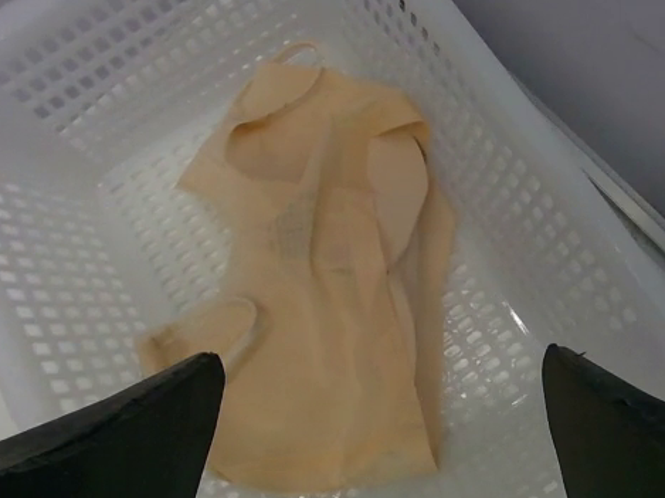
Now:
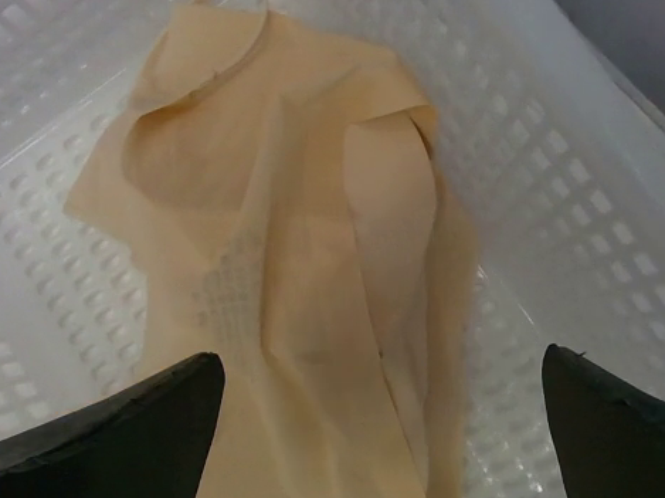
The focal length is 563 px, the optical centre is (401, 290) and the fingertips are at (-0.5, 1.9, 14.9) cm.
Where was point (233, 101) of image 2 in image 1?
[296, 121]
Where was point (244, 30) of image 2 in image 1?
[306, 78]
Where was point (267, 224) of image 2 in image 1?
[317, 189]
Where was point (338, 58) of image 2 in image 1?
[365, 95]
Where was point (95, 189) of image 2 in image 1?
[199, 173]
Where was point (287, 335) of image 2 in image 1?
[326, 257]
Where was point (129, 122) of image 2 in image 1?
[226, 132]
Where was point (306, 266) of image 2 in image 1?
[341, 217]
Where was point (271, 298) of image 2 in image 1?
[317, 234]
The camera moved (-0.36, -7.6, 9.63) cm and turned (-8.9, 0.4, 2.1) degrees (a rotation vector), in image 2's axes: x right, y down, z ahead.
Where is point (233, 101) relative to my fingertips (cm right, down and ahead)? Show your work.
Same point in image 1: (296, 121)
Lens distortion: small
With the camera's turn undone = (296, 121) rotated by (8.9, -0.4, -2.1) degrees = (277, 24)
Disparity in y = 24 - 101 = -77 px
Pixels from centre = 24 - 290 = -266 px
Depth = (focal length * move down - pixels from centre * move ahead) / disparity = (563 * (-7.6) - (-266) * 9.63) / (-77) = (-4278.8 - (-2561.58)) / (-77) = -1717.22 / (-77) = 22.3 cm
Right of the camera = (x - centre x) * depth / focal length = (233 - 401) * 22.3 / 563 = -6.7 cm
Down from the camera = (y - centre y) * depth / focal length = (101 - 290) * 22.3 / 563 = -7.5 cm
Offset = (right, down, depth) - fingertips = (-6.7, -7.5, 22.3) - (-0.5, 1.9, 14.9) = (-6.2, -9.4, 7.4) cm
Would the fingertips close on that exact spot? no
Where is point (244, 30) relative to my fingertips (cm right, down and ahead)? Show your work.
Same point in image 1: (306, 78)
Lens distortion: small
With the camera's turn undone = (306, 78) rotated by (8.9, -0.4, -2.1) degrees = (285, -25)
Disparity in y = -25 - 30 = -55 px
Pixels from centre = -25 - 290 = -315 px
Depth = (focal length * move down - pixels from centre * move ahead) / disparity = (563 * (-7.6) - (-315) * 9.63) / (-55) = (-4278.8 - (-3033.45)) / (-55) = -1245.35 / (-55) = 22.6 cm
Right of the camera = (x - centre x) * depth / focal length = (244 - 401) * 22.6 / 563 = -6.3 cm
Down from the camera = (y - centre y) * depth / focal length = (30 - 290) * 22.6 / 563 = -10.4 cm
Offset = (right, down, depth) - fingertips = (-6.3, -10.4, 22.6) - (-0.5, 1.9, 14.9) = (-5.8, -12.3, 7.7) cm
Would the fingertips close on that exact spot? no
